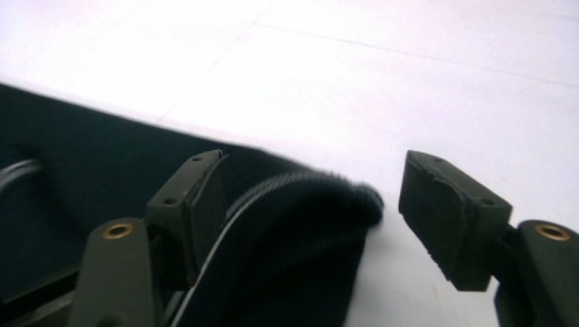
Q: Depth reading at the point at (x=262, y=255)?
A: 5.9 cm
B: 11.1 cm
A: B: 11.1 cm
Q: How far is the point at (x=251, y=255) from where the picture was taken?
A: 83.3 cm
B: 42.6 cm
C: 21.8 cm
D: 11.2 cm
A: D: 11.2 cm
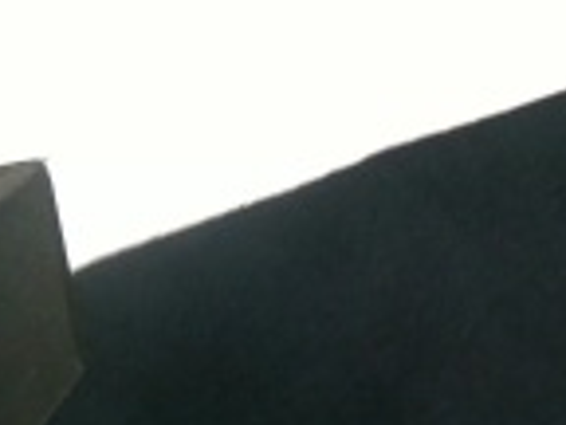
Q: Depth reading at the point at (x=131, y=348)?
A: 9.6 cm
B: 5.4 cm
C: 17.0 cm
D: 30.3 cm
A: C: 17.0 cm
Q: How far is the point at (x=170, y=371) from where the picture was taken?
A: 1.8 cm
B: 16.9 cm
C: 3.8 cm
D: 8.0 cm
A: B: 16.9 cm
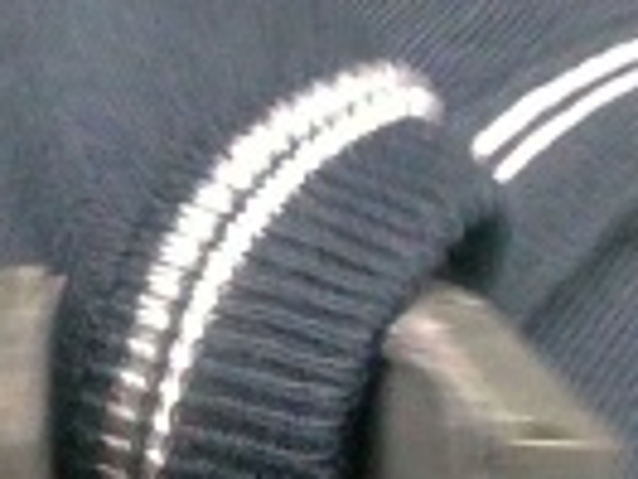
Q: Depth reading at the point at (x=79, y=476)?
A: 4.1 cm
B: 6.4 cm
C: 10.0 cm
A: C: 10.0 cm
Q: How far is the point at (x=244, y=355) from where the picture was taken?
A: 78.3 cm
B: 19.5 cm
C: 9.8 cm
D: 39.1 cm
A: C: 9.8 cm
